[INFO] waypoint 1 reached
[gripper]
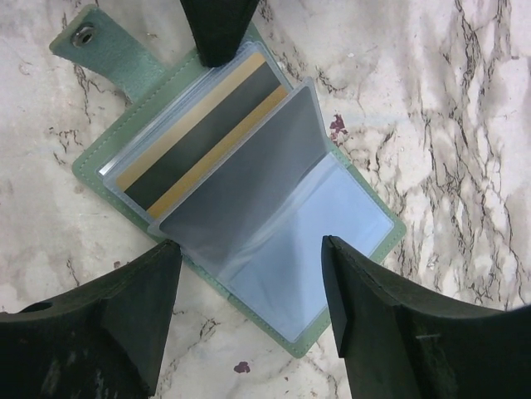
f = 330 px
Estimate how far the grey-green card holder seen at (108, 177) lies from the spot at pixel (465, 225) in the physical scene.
That's roughly 22.2 cm.
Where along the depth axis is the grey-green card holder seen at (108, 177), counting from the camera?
It's about 13.9 cm away.
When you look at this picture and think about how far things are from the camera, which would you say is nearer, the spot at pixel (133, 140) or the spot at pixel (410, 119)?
The spot at pixel (133, 140) sits closer.
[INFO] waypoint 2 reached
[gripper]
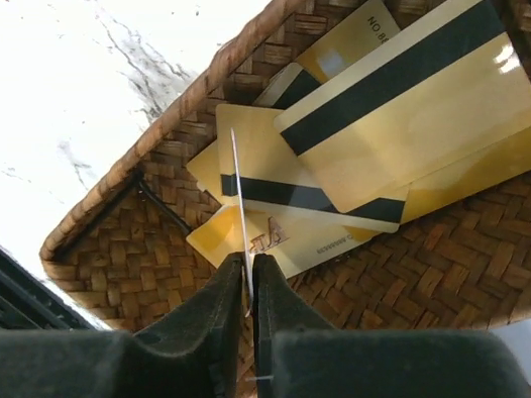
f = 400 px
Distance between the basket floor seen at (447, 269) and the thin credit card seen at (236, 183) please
Around 9.7 cm, point to point.
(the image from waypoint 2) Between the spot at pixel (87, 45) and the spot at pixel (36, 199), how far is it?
Approximately 11.7 cm.
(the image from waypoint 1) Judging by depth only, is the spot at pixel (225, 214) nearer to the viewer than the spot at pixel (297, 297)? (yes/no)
Yes
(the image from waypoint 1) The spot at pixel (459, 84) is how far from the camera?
Maybe 20.7 cm.
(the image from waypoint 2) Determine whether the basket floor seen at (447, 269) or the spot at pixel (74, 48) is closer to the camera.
The basket floor seen at (447, 269) is closer.
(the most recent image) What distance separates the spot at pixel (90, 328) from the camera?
32.3 cm, roughly.
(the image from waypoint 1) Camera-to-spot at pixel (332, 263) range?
I'd estimate 13.5 cm.
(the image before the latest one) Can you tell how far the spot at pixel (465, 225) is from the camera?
It's 22.2 cm away.
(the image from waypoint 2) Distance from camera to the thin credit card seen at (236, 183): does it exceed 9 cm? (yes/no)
Yes
